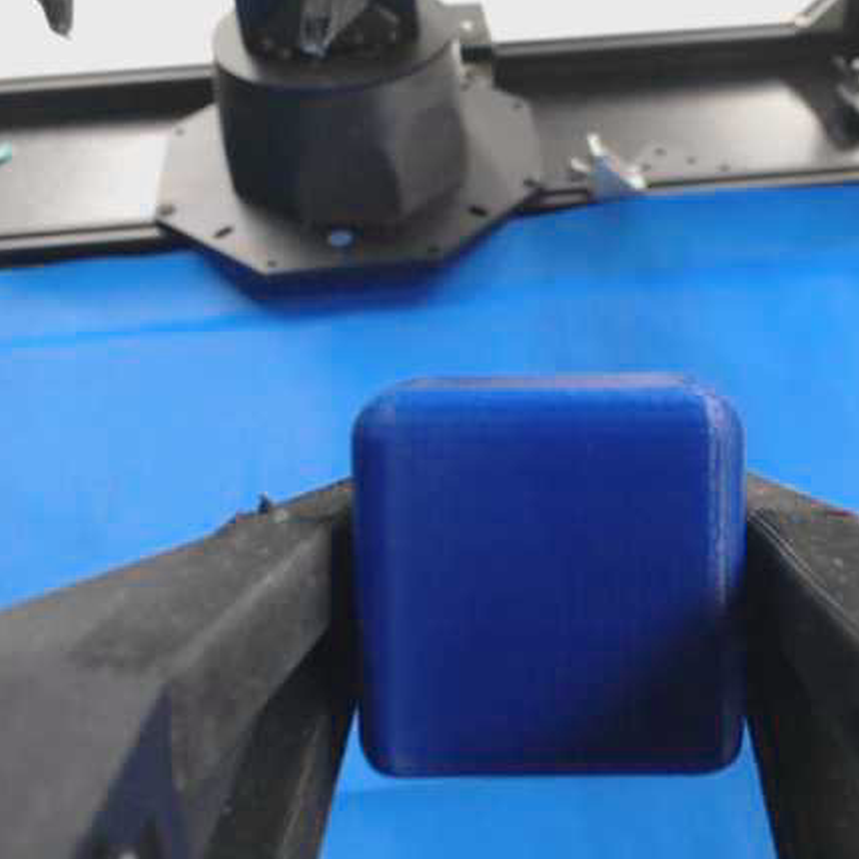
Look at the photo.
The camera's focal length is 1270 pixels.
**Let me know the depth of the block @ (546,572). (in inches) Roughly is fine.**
5in

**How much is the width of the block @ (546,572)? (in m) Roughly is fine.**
0.04m

